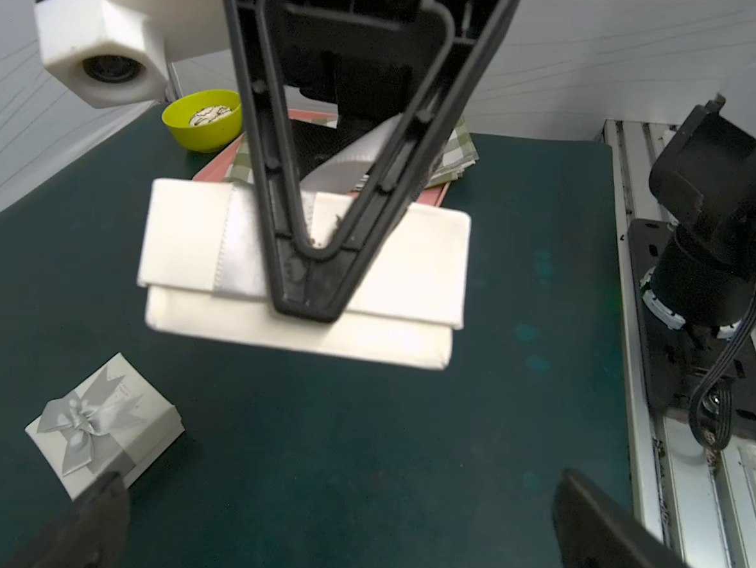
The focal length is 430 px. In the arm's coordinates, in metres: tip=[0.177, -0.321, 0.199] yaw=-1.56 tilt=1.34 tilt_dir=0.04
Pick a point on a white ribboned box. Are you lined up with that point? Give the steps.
White ribboned box: pixel (396, 283)
Where the gripper would land, going straight down: below the picture
Error right in the picture ≈ 0.015 m
Error up in the picture ≈ 0.030 m
Picture right, in the arm's axes = (cos(yaw), sin(yaw)) = (cos(-1.56), sin(-1.56)) = (0.011, -1.000)
Picture up, in the arm's axes = (-sin(yaw), cos(yaw)) = (1.000, 0.011)
Move = error right × picture right + error up × picture up = 0.015 × (0.011, -1.000) + 0.030 × (1.000, 0.011) = (0.030, -0.015) m
Target = tip + move = (0.177, -0.321) + (0.030, -0.015) = (0.207, -0.336) m
Distance to move = √(0.030² + (-0.015)²) = 0.034 m
Lined up (within 0.02 m)? 0.034 ≥ 0.02, so no
